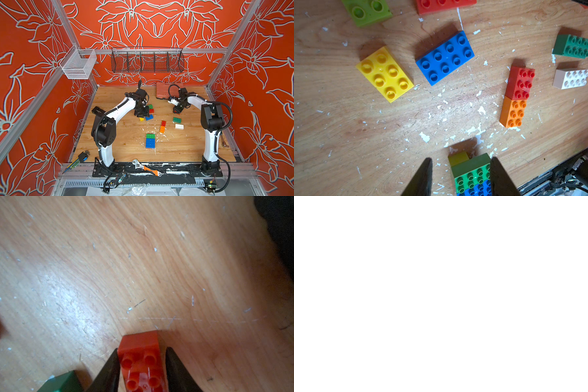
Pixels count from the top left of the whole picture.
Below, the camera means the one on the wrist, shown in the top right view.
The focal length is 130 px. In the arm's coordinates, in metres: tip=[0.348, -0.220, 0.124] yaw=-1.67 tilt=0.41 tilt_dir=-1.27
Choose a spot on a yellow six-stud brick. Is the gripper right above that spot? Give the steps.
Yellow six-stud brick: at (384, 73)
Spot straight below the gripper: (432, 104)
Error right in the picture: about -0.050 m
Error up in the picture: about 0.048 m
Picture right, in the arm's axes = (cos(yaw), sin(yaw)) = (cos(-1.67), sin(-1.67)) = (-0.099, -0.995)
Picture up, in the arm's axes = (-sin(yaw), cos(yaw)) = (0.995, -0.099)
Move = error right * picture right + error up * picture up = -0.050 * (-0.099, -0.995) + 0.048 * (0.995, -0.099) = (0.053, 0.045) m
Goal = tip + move = (0.348, -0.220) + (0.053, 0.045) = (0.401, -0.175) m
Length of the move = sqrt(0.053^2 + 0.045^2) = 0.070 m
Lined up (within 0.02 m)? 0.070 >= 0.02, so no
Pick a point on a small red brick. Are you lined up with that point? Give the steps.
Small red brick: at (519, 82)
Spot straight below the gripper: (432, 104)
Error right in the picture: about 0.128 m
Error up in the picture: about 0.023 m
Picture right, in the arm's axes = (cos(yaw), sin(yaw)) = (cos(-1.67), sin(-1.67)) = (-0.099, -0.995)
Picture up, in the arm's axes = (-sin(yaw), cos(yaw)) = (0.995, -0.099)
Move = error right * picture right + error up * picture up = 0.128 * (-0.099, -0.995) + 0.023 * (0.995, -0.099) = (0.010, -0.130) m
Goal = tip + move = (0.348, -0.220) + (0.010, -0.130) = (0.358, -0.350) m
Length of the move = sqrt(0.010^2 + (-0.130)^2) = 0.130 m
Lined up (within 0.02 m)? 0.130 >= 0.02, so no
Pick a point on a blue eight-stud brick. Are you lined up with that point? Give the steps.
Blue eight-stud brick: at (445, 57)
Spot straight below the gripper: (432, 104)
Error right in the picture: about 0.015 m
Error up in the picture: about 0.062 m
Picture right, in the arm's axes = (cos(yaw), sin(yaw)) = (cos(-1.67), sin(-1.67)) = (-0.099, -0.995)
Picture up, in the arm's axes = (-sin(yaw), cos(yaw)) = (0.995, -0.099)
Move = error right * picture right + error up * picture up = 0.015 * (-0.099, -0.995) + 0.062 * (0.995, -0.099) = (0.060, -0.021) m
Goal = tip + move = (0.348, -0.220) + (0.060, -0.021) = (0.408, -0.241) m
Length of the move = sqrt(0.060^2 + (-0.021)^2) = 0.064 m
Lined up (within 0.02 m)? 0.064 >= 0.02, so no
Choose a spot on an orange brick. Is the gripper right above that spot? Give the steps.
Orange brick: at (512, 113)
Spot straight below the gripper: (432, 104)
Error right in the picture: about 0.122 m
Error up in the picture: about -0.026 m
Picture right, in the arm's axes = (cos(yaw), sin(yaw)) = (cos(-1.67), sin(-1.67)) = (-0.099, -0.995)
Picture up, in the arm's axes = (-sin(yaw), cos(yaw)) = (0.995, -0.099)
Move = error right * picture right + error up * picture up = 0.122 * (-0.099, -0.995) + (-0.026) * (0.995, -0.099) = (-0.038, -0.119) m
Goal = tip + move = (0.348, -0.220) + (-0.038, -0.119) = (0.310, -0.339) m
Length of the move = sqrt((-0.038)^2 + (-0.119)^2) = 0.125 m
Lined up (within 0.02 m)? 0.125 >= 0.02, so no
